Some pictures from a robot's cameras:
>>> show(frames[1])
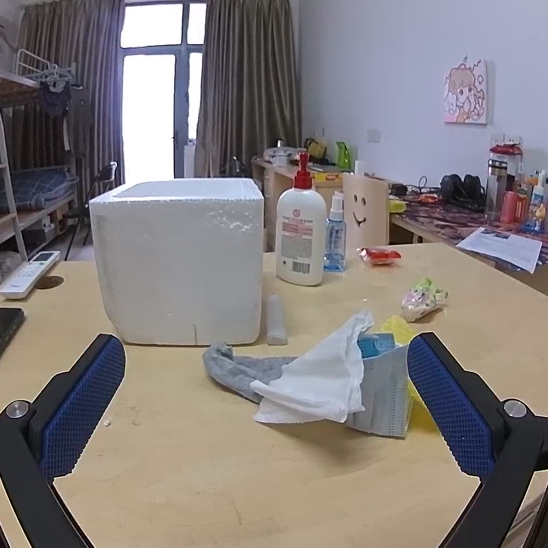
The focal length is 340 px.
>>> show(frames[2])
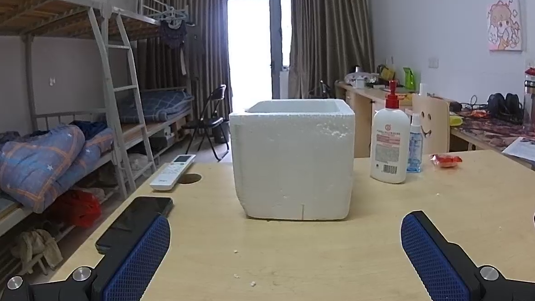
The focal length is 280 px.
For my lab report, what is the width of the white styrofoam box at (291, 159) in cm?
16.9 cm.
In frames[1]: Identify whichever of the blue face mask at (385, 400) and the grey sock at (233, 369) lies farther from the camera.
The grey sock.
